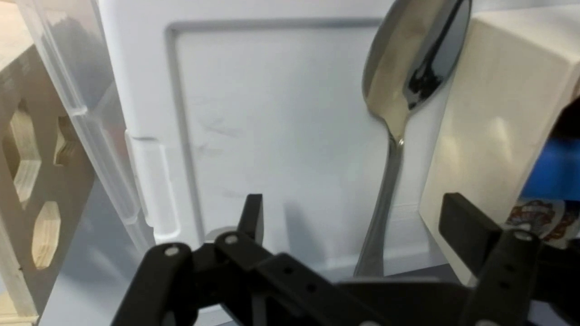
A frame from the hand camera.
How far from the camera would you say the shallow box at pixel (491, 117) is? Use m.
Answer:
0.149
How far does the camera sit from the spot at pixel (155, 24)? Use m.
Answer:
0.134
please estimate depth for the plastic lid at pixel (281, 108)
Use m.
Answer:
0.166
